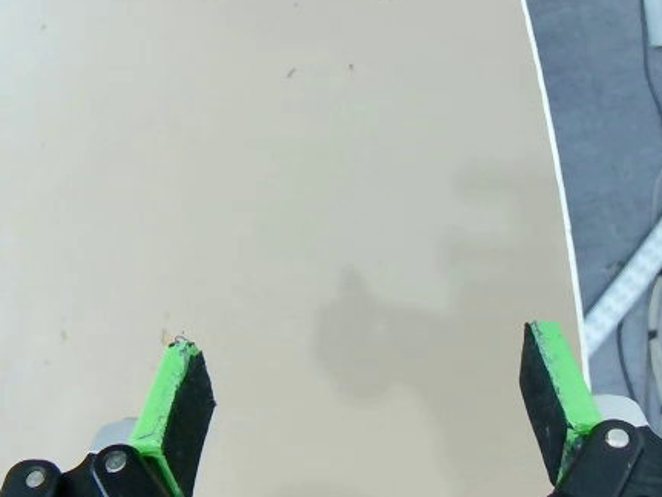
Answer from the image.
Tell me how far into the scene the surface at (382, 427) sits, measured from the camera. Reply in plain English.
Looks like 26.5 centimeters.
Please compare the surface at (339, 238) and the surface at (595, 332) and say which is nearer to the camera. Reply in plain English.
The surface at (339, 238).
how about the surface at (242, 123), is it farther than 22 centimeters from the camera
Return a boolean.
true
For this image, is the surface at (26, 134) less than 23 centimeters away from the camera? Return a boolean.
false
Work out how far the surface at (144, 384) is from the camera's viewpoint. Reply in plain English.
It's 30.3 centimeters away.
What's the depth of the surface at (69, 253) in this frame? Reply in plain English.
Roughly 32.3 centimeters from the viewpoint.
